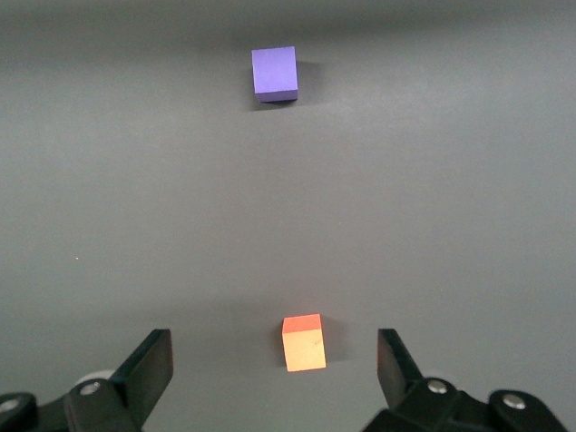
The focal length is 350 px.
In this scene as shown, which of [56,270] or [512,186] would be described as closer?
[512,186]

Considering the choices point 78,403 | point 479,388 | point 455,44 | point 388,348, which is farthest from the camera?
point 479,388

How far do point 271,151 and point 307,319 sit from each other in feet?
0.92

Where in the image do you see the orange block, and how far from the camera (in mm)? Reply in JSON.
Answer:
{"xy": [305, 341], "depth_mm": 536}

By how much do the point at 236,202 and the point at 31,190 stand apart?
34.7 centimetres

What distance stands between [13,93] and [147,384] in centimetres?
64.9

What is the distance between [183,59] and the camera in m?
0.56

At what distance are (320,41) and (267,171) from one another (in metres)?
0.22

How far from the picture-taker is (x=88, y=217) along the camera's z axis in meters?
0.59

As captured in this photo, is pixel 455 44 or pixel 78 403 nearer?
pixel 78 403

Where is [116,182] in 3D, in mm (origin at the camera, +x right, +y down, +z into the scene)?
(-283, -55, 580)

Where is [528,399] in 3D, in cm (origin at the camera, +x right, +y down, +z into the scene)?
(6.7, 5.1, 9.6)

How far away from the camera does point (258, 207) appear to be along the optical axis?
57.6 cm

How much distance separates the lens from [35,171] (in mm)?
583

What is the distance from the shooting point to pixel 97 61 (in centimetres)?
56.2

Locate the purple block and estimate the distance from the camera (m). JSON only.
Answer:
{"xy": [276, 73], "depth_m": 0.499}

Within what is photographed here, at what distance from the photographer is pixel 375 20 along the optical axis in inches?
21.33

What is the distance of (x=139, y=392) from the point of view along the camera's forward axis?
0.12 meters

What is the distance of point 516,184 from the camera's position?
55.8cm
